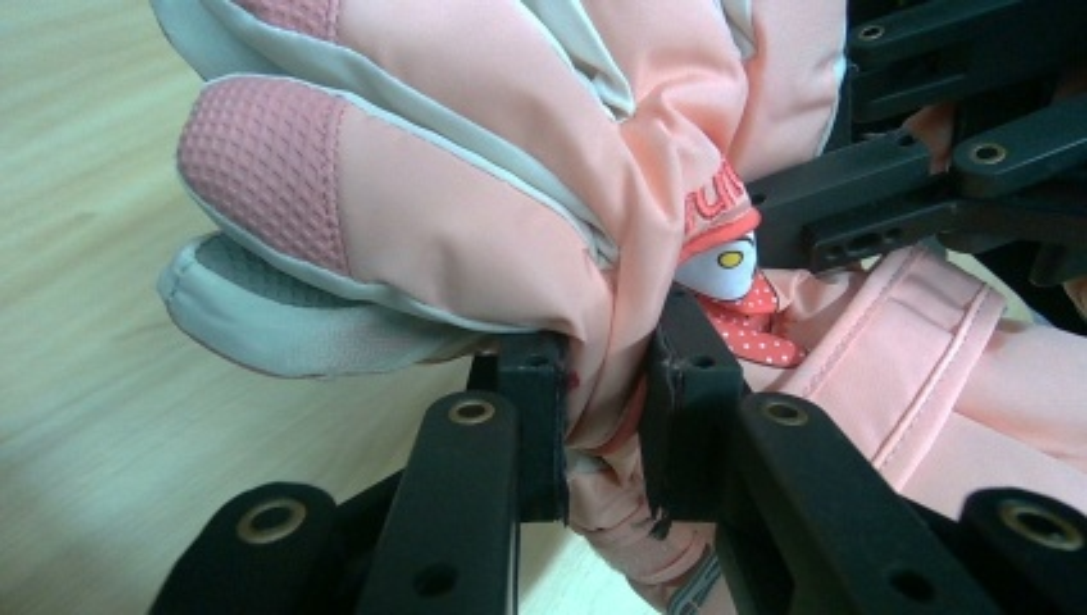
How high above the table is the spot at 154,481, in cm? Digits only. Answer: 0.0
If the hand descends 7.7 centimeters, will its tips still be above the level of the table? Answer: yes
